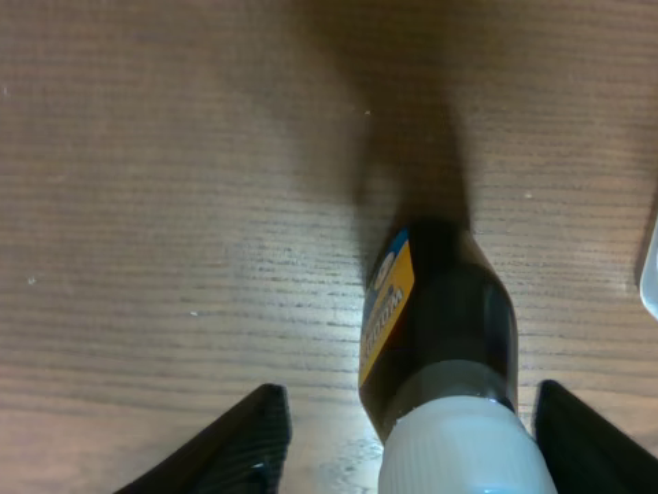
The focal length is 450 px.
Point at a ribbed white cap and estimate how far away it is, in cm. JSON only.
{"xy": [461, 450], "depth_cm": 6.7}
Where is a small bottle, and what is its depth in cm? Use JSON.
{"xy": [440, 334], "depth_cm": 9.6}
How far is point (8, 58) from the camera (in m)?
0.138
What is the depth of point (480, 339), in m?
0.095
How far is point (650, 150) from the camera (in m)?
0.159
